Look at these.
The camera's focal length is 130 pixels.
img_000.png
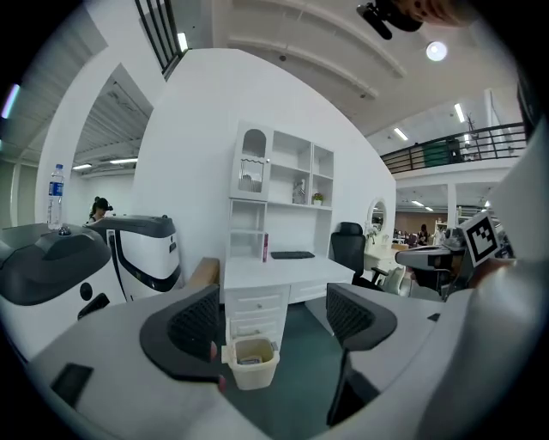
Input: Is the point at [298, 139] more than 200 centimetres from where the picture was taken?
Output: no
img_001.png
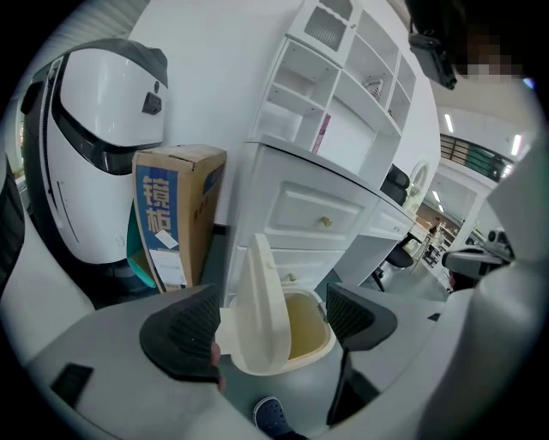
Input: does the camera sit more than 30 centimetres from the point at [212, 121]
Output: yes
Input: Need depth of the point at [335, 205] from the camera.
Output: 30.9 centimetres
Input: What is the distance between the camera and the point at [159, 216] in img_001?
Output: 26.4 centimetres
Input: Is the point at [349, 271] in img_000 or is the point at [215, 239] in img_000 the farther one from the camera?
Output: the point at [215, 239] in img_000
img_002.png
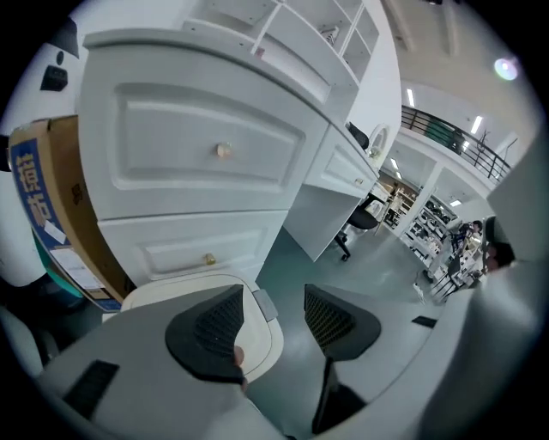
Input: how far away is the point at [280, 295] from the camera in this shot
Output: 71.9 centimetres
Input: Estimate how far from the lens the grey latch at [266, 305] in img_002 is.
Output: 23.2 centimetres
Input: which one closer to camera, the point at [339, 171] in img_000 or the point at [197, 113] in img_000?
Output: the point at [197, 113] in img_000
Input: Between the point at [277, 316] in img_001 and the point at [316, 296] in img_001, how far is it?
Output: 35.0 centimetres
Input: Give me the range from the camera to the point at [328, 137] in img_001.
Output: 83.2 centimetres
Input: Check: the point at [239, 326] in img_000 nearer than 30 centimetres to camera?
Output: no
